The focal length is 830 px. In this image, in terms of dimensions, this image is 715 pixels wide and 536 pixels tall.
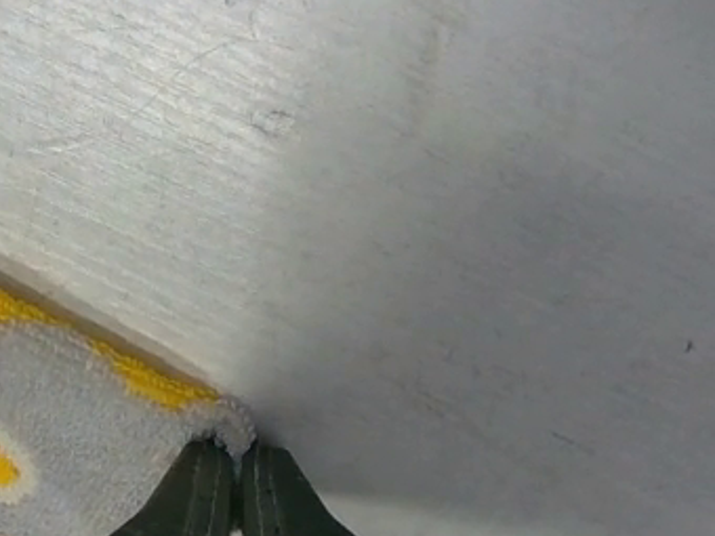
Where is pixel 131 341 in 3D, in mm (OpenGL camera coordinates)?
(-39, -12, -138)

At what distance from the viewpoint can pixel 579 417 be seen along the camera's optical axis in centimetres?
13.4

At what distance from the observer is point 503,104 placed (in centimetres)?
11.1

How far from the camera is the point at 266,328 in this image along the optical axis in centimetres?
13.3

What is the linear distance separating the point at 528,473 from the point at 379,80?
0.070 meters

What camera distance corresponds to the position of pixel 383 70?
11.1 cm

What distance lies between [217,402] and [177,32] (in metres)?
0.062

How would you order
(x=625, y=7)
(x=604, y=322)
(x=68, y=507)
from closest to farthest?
(x=625, y=7) < (x=604, y=322) < (x=68, y=507)

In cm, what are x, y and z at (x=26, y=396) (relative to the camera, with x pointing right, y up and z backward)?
(-6.0, -2.3, -14.2)

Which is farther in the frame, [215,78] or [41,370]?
[41,370]

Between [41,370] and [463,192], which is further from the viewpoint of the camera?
[41,370]

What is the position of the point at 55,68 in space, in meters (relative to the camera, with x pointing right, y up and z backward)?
(-0.043, 0.029, -0.116)

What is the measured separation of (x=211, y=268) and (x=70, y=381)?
3.5 cm

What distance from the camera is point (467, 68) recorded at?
11.0cm

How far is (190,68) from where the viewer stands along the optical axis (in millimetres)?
113

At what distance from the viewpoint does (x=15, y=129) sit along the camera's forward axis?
121mm

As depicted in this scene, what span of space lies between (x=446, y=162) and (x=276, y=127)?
0.024m

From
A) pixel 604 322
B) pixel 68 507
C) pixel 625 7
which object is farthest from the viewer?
pixel 68 507

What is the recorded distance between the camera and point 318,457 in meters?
0.145

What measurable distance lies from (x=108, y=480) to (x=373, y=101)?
3.37 inches

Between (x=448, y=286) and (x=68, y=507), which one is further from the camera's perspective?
(x=68, y=507)

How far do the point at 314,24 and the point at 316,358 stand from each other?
52mm

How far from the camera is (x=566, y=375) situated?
5.12 inches
